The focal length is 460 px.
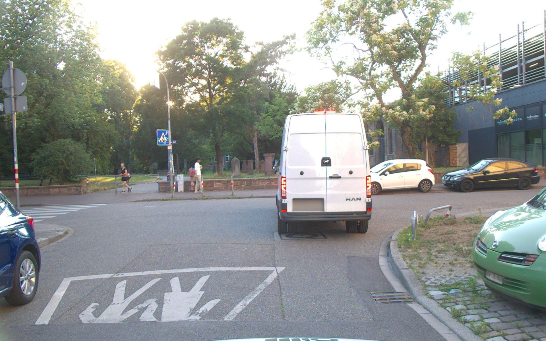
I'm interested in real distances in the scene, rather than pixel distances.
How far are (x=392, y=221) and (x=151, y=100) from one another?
116 feet

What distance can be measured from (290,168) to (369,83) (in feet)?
48.7

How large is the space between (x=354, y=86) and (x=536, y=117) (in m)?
14.7

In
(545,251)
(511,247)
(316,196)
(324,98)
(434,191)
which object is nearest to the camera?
(545,251)

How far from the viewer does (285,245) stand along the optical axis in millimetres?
8993

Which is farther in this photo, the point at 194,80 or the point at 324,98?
the point at 194,80

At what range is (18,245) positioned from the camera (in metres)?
5.21

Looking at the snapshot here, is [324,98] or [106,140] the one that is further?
[106,140]

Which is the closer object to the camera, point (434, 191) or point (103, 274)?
point (103, 274)

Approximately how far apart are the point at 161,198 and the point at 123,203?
1.82 meters

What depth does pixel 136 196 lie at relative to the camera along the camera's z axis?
25.1 m

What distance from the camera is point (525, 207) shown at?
543 centimetres

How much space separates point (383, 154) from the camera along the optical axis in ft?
148

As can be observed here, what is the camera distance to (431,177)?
22017 millimetres

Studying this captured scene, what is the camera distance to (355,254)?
27.0 feet

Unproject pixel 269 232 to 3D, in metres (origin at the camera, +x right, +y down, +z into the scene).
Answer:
(-0.19, 1.44, 10.61)

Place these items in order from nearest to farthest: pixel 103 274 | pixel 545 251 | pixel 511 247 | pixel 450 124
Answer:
pixel 545 251
pixel 511 247
pixel 103 274
pixel 450 124

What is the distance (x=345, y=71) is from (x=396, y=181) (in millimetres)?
5715

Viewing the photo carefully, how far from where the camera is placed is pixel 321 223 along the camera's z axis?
34.6ft

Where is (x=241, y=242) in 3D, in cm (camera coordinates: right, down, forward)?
(-74, 144, 926)

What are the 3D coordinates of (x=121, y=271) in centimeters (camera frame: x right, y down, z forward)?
(-239, 151, 702)

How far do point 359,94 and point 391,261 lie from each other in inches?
657

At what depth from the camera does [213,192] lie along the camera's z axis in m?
25.1
